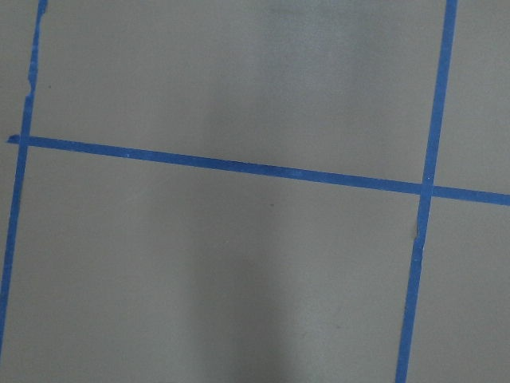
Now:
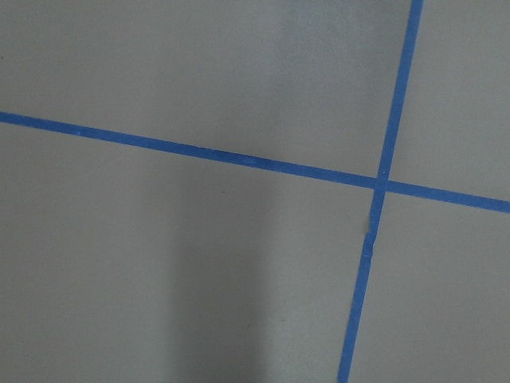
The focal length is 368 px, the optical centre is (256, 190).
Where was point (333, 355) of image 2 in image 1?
[389, 359]
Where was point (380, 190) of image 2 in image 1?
[426, 195]
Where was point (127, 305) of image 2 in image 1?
[183, 320]
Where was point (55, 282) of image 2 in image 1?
[111, 302]
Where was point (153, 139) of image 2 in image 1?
[201, 157]
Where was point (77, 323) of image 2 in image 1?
[135, 340]
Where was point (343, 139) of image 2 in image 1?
[387, 147]
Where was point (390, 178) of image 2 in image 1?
[435, 183]
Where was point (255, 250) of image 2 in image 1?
[306, 260]
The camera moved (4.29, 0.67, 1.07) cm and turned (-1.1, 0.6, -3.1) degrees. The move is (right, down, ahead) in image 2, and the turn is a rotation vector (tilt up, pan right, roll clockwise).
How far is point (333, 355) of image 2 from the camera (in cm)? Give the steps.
Same point in image 1: (389, 359)
Lens distortion: small
With the camera's turn undone = (389, 359) rotated by (1.1, -0.6, 3.1) degrees = (375, 357)
Parallax in x = 375 - 333 = 42 px
Pixels from centre = 375 - 256 = 119 px
Depth = (focal length · move right - pixels from centre · move ahead) / parallax = (368 · 4.29 - 119 · 1.07) / 42 = (1578.72 - 127.33) / 42 = 1451.39 / 42 = 34.6 cm
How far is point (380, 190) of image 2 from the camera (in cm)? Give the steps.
Same point in image 1: (426, 195)
Lens distortion: small
With the camera's turn undone = (426, 195) rotated by (1.1, -0.6, 3.1) degrees = (421, 197)
Parallax in x = 421 - 380 = 41 px
Pixels from centre = 421 - 256 = 165 px
Depth = (focal length · move right - pixels from centre · move ahead) / parallax = (368 · 4.29 - 165 · 1.07) / 41 = (1578.72 - 176.55) / 41 = 1402.17 / 41 = 34.2 cm
